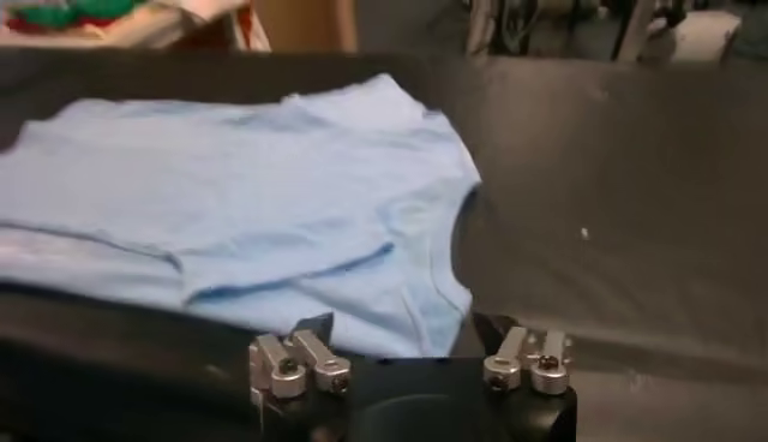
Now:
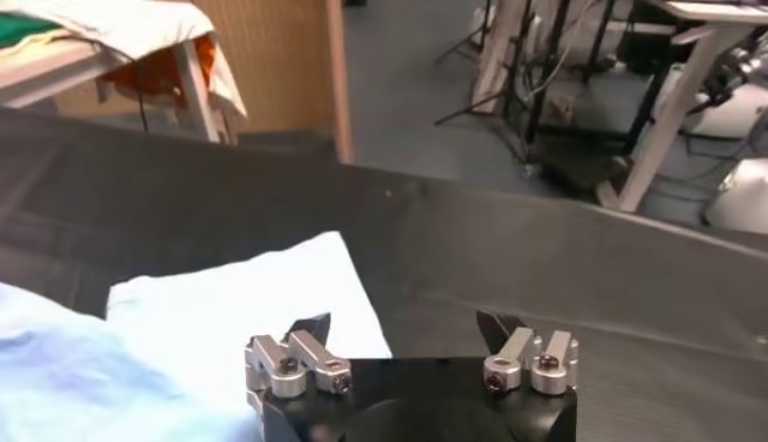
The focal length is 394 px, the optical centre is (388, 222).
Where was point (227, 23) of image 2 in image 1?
out of view
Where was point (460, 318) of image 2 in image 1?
[447, 72]
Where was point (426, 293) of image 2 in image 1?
[425, 64]
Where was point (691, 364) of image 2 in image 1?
[593, 81]
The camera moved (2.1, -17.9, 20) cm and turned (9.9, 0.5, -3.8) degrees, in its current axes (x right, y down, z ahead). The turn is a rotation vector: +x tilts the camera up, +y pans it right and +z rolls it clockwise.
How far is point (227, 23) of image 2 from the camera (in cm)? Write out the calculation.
Match in image 1: out of view, so can't triangulate
Estimated depth ≈ 158.2 cm
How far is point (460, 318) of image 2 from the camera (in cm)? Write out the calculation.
Match in image 1: (447, 72)
Lens distortion: small
With the camera's turn undone = (447, 72) rotated by (-9.9, -0.5, 3.8) degrees = (448, 150)
Parallax in y = 150 - 318 = -168 px
Pixels from centre = 150 - 222 = -72 px
Depth = (focal length × move down - pixels from centre × move ahead) / parallax = (394 × (-17.9) - (-72) × 20) / (-168) = (-7052.6 - (-1440)) / (-168) = -5612.6 / (-168) = 33.4 cm
